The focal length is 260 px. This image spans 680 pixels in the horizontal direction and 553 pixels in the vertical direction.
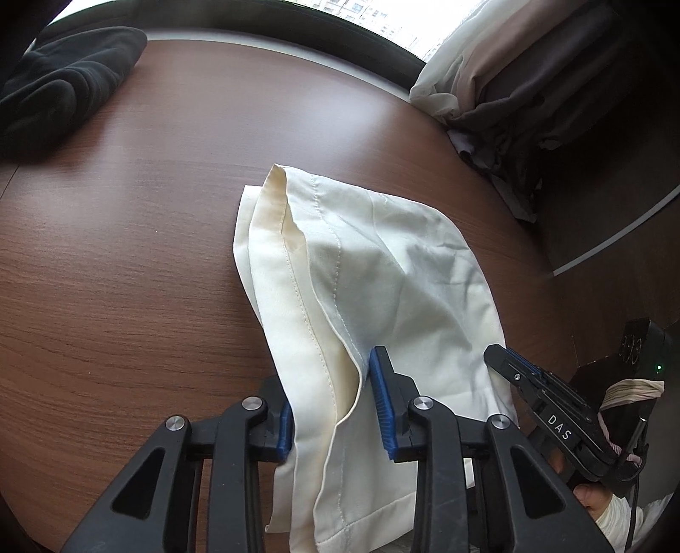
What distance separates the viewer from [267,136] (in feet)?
0.658

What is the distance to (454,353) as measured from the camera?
0.179 meters

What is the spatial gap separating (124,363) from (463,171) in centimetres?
52.7

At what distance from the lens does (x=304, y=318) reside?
108 millimetres

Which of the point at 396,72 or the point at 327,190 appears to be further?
the point at 396,72

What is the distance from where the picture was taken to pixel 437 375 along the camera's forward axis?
165mm

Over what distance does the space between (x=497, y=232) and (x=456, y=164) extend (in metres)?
0.146

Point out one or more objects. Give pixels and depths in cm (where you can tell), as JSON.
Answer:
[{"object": "brown wooden table", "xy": [128, 277], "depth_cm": 11.0}, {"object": "black garment", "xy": [64, 85]}]

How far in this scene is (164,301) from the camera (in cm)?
11.7

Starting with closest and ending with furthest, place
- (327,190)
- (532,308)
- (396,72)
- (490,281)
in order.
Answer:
(327,190) < (490,281) < (532,308) < (396,72)

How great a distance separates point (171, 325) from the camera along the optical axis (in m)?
0.115

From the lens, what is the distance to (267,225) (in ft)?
0.446

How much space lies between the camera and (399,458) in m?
0.066

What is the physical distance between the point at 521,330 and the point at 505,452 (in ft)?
1.028

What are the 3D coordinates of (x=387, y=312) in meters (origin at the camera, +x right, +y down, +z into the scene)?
(0.028, 0.013, 0.147)

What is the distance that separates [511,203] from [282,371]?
0.599 meters

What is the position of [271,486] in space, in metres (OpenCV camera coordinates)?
(-0.035, 0.103, 0.106)

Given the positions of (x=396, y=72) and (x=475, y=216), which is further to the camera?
(x=396, y=72)
